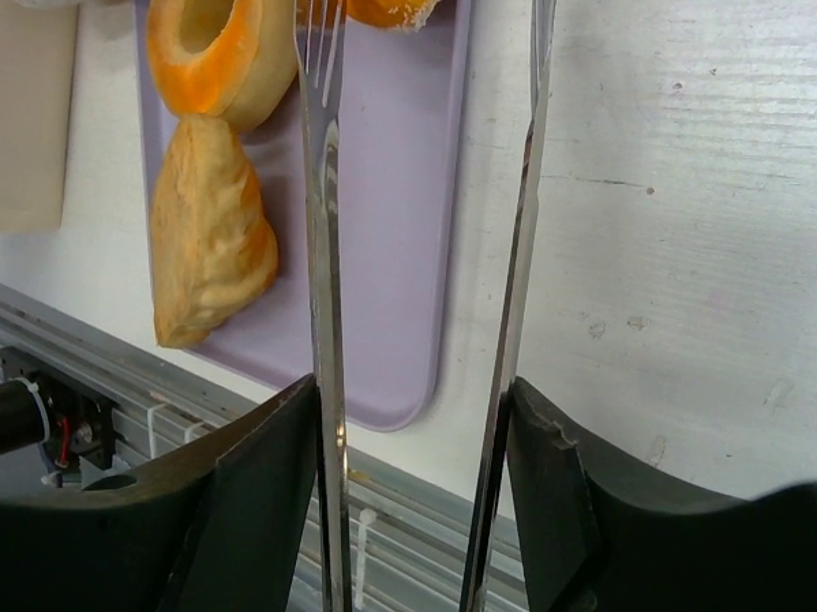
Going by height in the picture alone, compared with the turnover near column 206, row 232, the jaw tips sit lower.
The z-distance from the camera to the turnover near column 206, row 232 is 9.5 inches.
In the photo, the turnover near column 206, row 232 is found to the left of the gripper.
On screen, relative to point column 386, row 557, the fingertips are higher.
